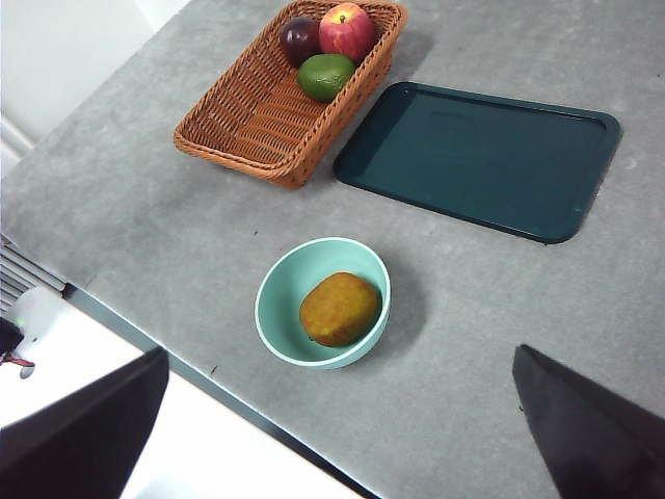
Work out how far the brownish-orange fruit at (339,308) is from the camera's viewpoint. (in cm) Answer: 39.5 cm
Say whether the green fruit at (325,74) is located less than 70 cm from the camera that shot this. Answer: yes
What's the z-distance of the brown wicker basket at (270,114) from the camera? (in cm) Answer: 61.7 cm
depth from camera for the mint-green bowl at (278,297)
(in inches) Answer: 16.9 in
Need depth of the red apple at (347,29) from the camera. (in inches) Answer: 22.1 in
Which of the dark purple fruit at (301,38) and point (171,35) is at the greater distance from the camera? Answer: point (171,35)
